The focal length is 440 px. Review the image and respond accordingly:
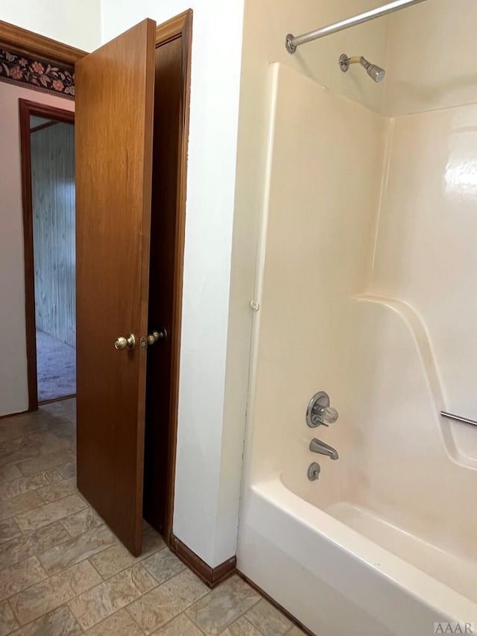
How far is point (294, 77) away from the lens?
136cm

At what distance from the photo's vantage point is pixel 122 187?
4.92 ft

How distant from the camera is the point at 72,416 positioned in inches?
114

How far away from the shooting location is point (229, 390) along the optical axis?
1459mm

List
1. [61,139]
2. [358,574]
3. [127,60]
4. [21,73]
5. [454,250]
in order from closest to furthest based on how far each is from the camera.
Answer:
[358,574] < [127,60] < [454,250] < [21,73] < [61,139]

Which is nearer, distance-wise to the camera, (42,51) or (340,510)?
(42,51)

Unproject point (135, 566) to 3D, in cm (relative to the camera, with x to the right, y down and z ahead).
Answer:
(-39, 94, 166)

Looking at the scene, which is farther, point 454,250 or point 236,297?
point 454,250

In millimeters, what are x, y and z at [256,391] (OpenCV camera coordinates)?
(60, 253, 1501)

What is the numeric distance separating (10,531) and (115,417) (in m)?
0.69

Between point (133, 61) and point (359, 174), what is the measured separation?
0.91m

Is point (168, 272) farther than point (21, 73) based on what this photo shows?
No

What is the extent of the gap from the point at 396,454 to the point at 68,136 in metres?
3.73

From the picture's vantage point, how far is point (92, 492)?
76.5 inches

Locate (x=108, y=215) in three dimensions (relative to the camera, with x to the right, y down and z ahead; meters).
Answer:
(-0.47, -0.37, 1.60)

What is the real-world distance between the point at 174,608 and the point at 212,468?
0.48 metres

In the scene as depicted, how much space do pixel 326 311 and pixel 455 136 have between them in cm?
81

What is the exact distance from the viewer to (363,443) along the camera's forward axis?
190cm

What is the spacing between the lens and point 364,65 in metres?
1.49

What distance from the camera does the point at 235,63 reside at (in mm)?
1267

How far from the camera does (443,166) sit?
1684mm

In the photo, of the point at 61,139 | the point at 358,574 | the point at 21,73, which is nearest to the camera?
the point at 358,574

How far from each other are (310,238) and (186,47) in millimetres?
734
